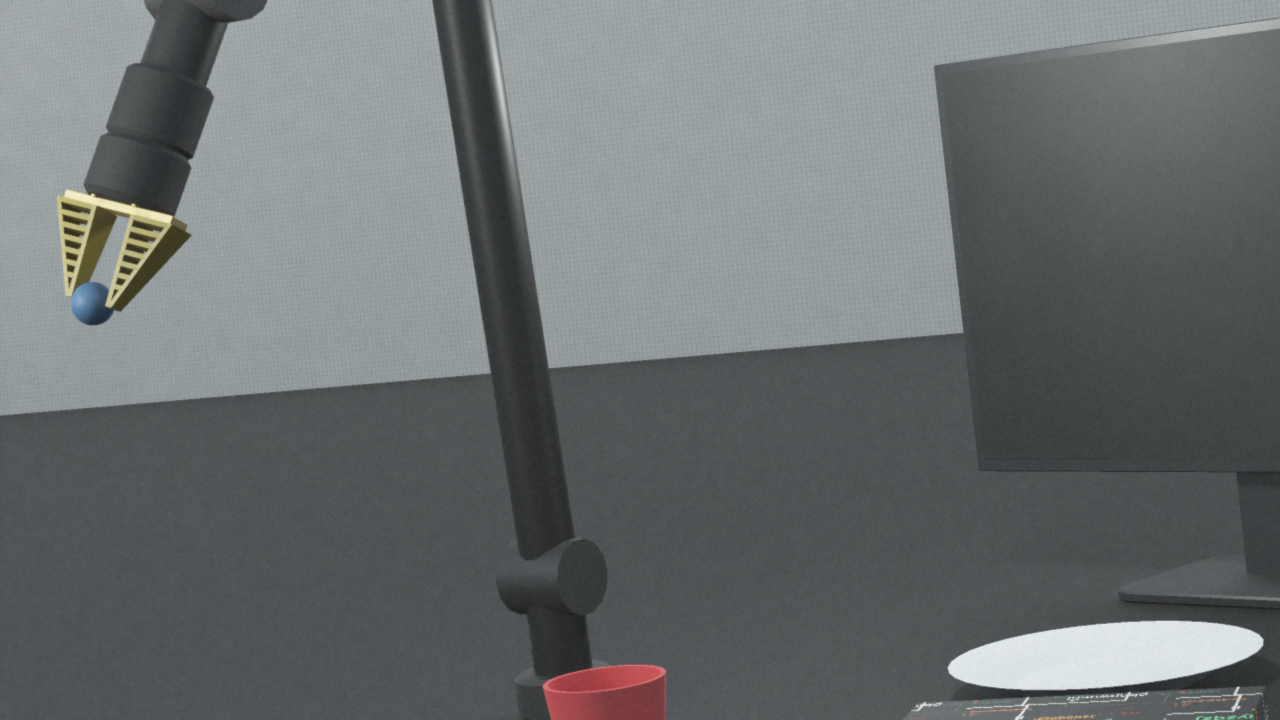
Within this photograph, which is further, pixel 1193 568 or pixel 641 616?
pixel 641 616

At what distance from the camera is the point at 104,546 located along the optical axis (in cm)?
358.5

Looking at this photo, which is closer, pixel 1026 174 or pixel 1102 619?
pixel 1102 619

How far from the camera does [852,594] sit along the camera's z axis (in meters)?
2.527

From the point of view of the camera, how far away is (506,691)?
2.261m

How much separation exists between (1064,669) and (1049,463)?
1.409ft

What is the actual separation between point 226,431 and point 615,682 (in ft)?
11.299

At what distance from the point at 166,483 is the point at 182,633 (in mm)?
1561

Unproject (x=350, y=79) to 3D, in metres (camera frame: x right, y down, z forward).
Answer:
(-0.624, -0.605, 5.861)

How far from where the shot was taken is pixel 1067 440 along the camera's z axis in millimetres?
2444

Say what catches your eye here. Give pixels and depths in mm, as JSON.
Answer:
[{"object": "plate", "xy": [1106, 658], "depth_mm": 2082}]

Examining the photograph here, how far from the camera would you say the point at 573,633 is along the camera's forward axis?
2117 mm

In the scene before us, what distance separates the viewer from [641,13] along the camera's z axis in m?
5.569

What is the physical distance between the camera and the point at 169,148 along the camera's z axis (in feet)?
5.874

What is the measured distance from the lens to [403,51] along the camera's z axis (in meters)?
5.801

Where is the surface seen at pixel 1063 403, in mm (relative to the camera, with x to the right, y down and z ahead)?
(380, 39, 2441)

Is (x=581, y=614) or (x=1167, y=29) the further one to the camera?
(x=1167, y=29)

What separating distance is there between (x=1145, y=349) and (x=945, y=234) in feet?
9.872
